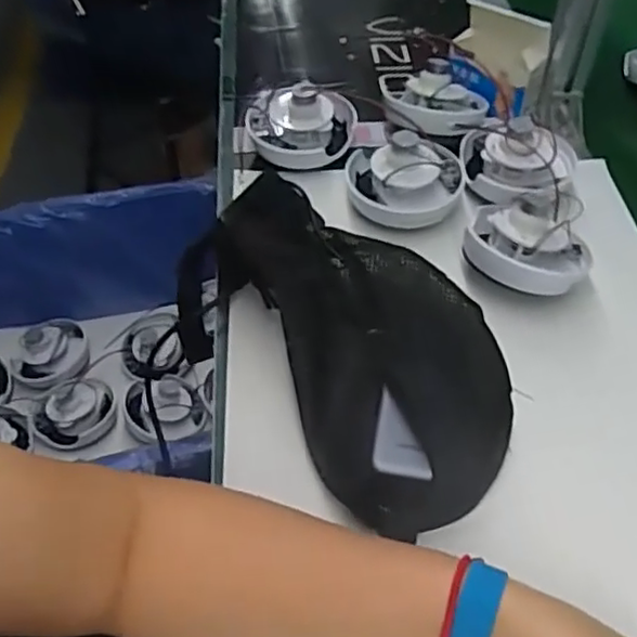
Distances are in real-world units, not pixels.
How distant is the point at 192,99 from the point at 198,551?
1.215m

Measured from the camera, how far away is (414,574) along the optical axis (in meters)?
0.350

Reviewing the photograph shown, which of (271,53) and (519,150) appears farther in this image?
(271,53)

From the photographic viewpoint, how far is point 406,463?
42.6 cm

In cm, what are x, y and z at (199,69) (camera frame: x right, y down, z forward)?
(-22.8, -47.9, 134.6)

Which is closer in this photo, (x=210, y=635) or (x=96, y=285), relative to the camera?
(x=210, y=635)

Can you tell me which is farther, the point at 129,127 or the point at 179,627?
the point at 129,127

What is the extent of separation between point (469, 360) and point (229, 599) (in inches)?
9.40

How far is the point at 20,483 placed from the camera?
0.334 m

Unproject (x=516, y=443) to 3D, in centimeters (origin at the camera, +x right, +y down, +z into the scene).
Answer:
(14.1, 8.9, 48.6)

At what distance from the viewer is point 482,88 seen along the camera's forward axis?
721mm

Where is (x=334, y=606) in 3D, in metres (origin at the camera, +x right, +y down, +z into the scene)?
(0.008, 0.147, 0.352)

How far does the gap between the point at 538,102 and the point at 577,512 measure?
43.7 centimetres

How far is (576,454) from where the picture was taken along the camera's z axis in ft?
1.718

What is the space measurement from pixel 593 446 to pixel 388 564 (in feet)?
0.881

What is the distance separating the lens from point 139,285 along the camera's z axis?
0.959 metres

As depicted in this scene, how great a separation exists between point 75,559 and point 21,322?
27.53 inches

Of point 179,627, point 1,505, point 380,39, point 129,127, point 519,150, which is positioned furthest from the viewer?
point 129,127

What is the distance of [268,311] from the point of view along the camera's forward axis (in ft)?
1.784

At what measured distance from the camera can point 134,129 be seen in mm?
1577

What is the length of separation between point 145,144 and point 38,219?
780mm

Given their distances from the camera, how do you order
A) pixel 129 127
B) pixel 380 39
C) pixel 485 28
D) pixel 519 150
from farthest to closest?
pixel 129 127 → pixel 380 39 → pixel 485 28 → pixel 519 150

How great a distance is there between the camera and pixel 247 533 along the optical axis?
36.9 cm
